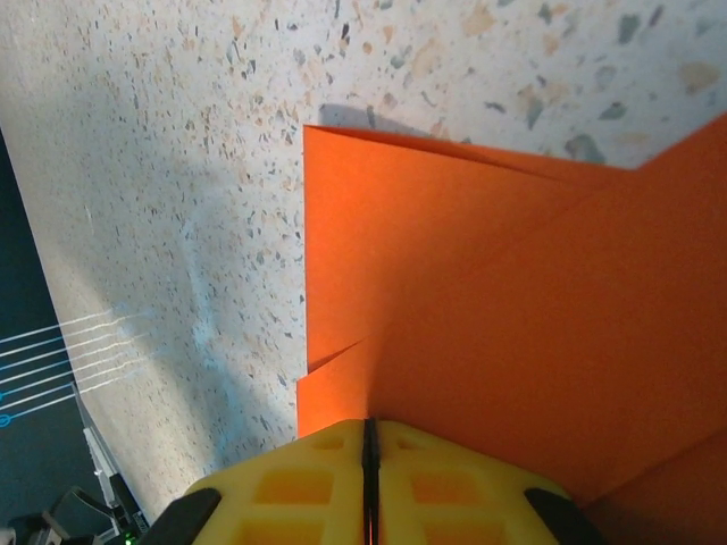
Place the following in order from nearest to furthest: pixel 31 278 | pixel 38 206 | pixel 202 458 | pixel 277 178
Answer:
pixel 277 178
pixel 202 458
pixel 38 206
pixel 31 278

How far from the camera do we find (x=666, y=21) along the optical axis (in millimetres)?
42

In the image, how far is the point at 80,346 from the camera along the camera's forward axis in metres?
0.455

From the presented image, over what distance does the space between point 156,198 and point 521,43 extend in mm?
146

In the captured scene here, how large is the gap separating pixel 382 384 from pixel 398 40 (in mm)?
60

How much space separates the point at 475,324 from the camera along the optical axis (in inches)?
2.65

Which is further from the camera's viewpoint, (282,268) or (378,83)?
(282,268)

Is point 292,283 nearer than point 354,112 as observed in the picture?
No

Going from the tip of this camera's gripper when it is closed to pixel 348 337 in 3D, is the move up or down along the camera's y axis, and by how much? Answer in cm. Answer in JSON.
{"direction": "up", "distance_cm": 2.2}

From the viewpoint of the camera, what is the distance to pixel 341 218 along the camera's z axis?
0.083 m

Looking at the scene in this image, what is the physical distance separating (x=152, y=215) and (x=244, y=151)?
3.32 inches

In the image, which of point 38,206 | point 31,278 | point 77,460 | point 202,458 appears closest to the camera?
point 202,458

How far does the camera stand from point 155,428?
0.275m

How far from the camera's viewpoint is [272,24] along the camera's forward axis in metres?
0.087

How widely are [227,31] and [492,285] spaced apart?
8.3 centimetres

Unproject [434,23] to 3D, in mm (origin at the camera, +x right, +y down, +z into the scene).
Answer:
(10, -35, 61)

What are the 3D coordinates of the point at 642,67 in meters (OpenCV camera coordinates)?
(0.028, -0.021, 0.045)

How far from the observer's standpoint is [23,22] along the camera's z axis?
0.832ft

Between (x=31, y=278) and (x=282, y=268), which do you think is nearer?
(x=282, y=268)

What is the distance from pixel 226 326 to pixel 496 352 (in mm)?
102

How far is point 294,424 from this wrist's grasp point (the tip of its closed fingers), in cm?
3.9

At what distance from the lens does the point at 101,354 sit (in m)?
0.360

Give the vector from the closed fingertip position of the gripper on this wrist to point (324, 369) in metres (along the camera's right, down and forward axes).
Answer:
(-0.011, -0.013, 0.009)

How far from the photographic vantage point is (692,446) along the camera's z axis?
0.164 ft

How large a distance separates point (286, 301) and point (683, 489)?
0.276 feet

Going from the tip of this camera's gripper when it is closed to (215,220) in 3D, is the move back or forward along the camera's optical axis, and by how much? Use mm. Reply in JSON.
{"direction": "forward", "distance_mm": 37}

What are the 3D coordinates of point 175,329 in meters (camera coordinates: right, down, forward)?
(-0.081, 0.022, 0.188)
